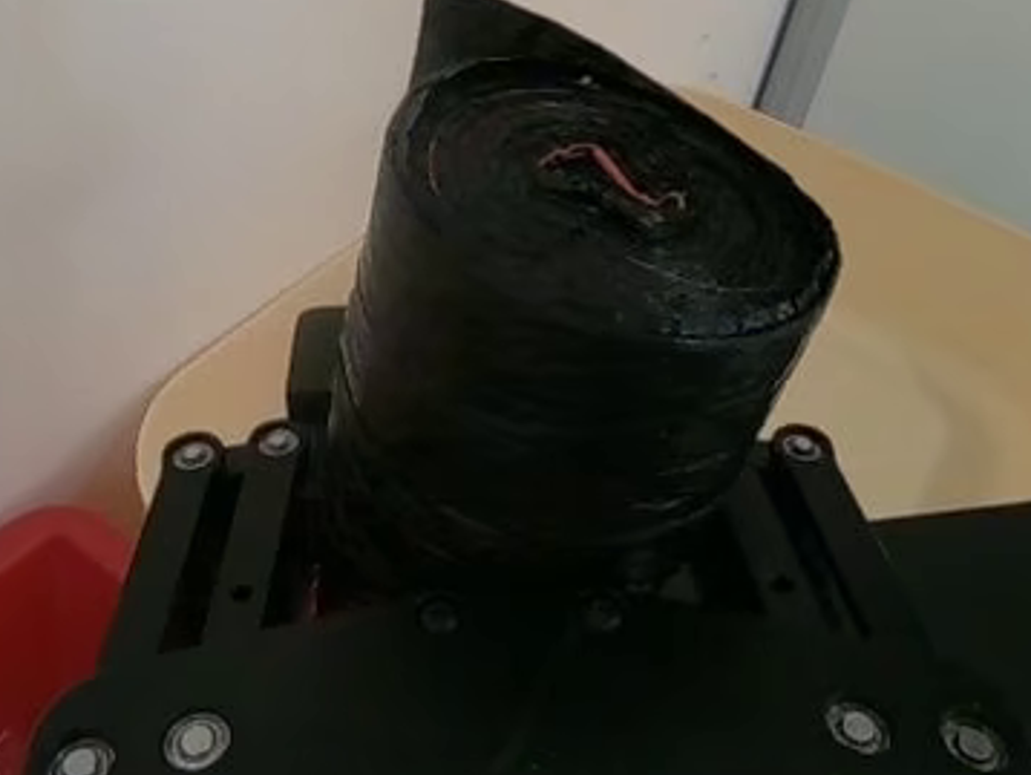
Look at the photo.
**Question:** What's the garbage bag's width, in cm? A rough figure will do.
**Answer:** Around 5 cm, I'd say.

